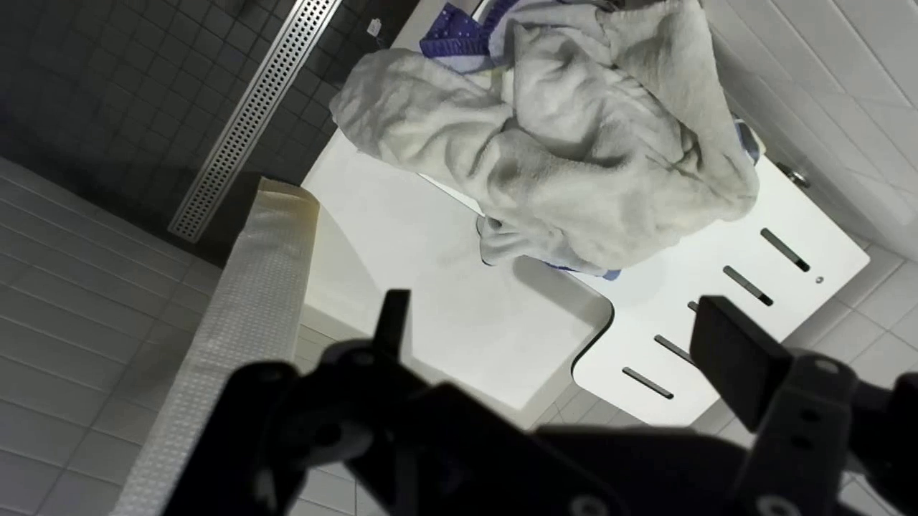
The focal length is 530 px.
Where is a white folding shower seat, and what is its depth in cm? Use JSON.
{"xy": [639, 307], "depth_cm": 98.2}
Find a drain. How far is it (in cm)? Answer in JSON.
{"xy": [254, 118], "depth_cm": 120.6}
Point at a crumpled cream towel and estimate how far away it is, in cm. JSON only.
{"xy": [574, 158], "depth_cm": 63.0}
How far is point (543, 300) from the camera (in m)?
1.53
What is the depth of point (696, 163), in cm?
71.3
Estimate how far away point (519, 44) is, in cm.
64.9
